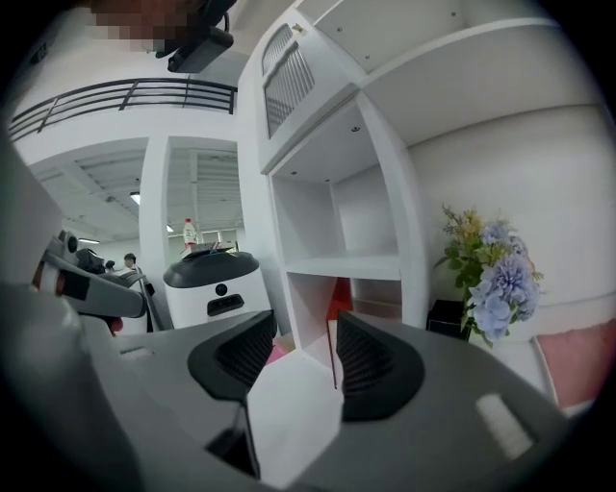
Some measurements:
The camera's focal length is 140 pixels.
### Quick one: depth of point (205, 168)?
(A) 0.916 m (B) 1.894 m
(B)

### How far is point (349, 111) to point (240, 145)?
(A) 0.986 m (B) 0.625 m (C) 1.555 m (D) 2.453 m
(C)

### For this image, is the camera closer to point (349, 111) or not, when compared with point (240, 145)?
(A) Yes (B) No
(A)

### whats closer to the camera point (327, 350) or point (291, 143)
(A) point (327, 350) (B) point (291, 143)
(B)

